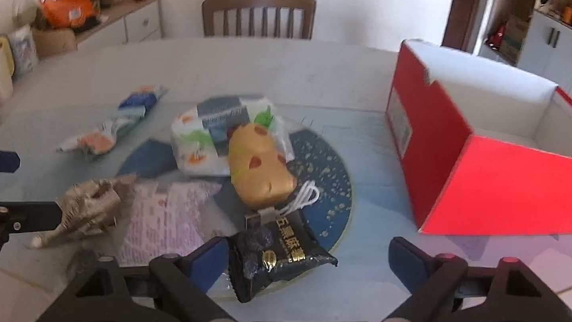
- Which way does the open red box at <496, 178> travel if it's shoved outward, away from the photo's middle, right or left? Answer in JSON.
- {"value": "right"}
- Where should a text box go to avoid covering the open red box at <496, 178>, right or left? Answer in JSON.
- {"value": "left"}
